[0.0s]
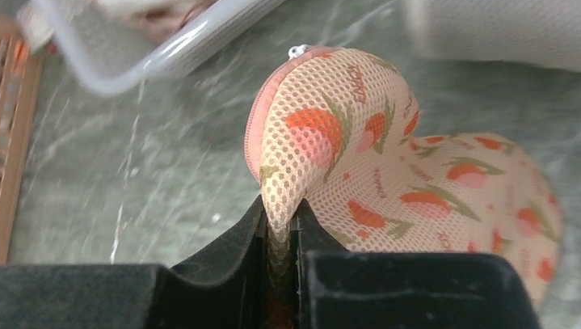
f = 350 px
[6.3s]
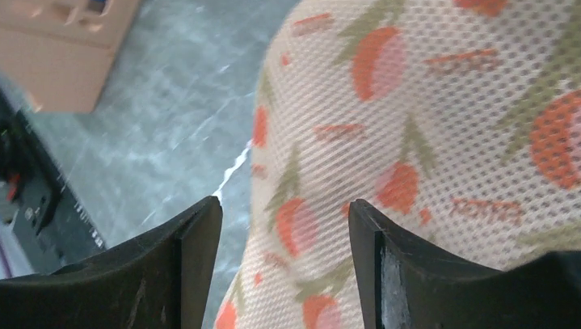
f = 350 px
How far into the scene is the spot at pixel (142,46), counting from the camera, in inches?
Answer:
about 10.8 in
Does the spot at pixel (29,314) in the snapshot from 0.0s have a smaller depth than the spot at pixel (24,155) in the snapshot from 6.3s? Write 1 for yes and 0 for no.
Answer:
1
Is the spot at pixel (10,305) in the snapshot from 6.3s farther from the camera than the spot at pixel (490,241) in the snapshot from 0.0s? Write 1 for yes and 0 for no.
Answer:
0
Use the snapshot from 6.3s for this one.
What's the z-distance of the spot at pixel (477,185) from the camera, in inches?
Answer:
about 4.8 in
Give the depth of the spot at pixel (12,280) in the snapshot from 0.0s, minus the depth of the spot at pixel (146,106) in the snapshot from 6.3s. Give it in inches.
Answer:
-9.6 in
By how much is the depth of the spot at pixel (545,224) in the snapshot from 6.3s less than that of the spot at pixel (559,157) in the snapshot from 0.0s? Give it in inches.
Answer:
7.1 in
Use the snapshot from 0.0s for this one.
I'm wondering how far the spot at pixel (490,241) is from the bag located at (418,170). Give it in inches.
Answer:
about 2.1 in
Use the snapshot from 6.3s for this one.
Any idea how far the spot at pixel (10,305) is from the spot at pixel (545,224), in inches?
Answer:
about 5.4 in
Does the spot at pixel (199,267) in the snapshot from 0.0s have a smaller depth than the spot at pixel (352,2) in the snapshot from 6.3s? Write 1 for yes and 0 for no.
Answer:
1
